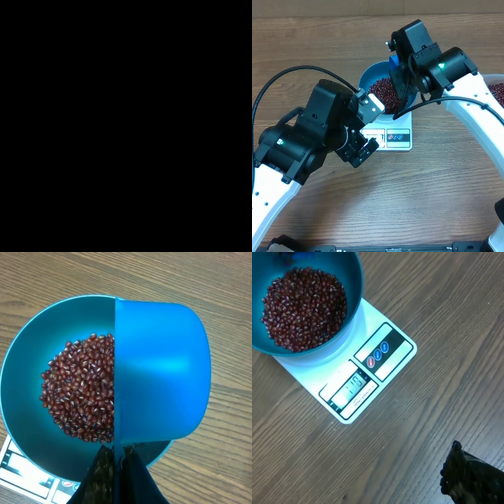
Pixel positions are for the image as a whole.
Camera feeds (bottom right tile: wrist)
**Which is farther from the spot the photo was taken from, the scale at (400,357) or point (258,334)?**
That's the scale at (400,357).

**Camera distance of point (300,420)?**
That's 32.4 cm.

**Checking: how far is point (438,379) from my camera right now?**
Depth: 34.2 cm.

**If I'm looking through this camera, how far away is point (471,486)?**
Point (471,486) sits about 8.6 cm away.

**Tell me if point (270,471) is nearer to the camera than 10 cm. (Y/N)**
N

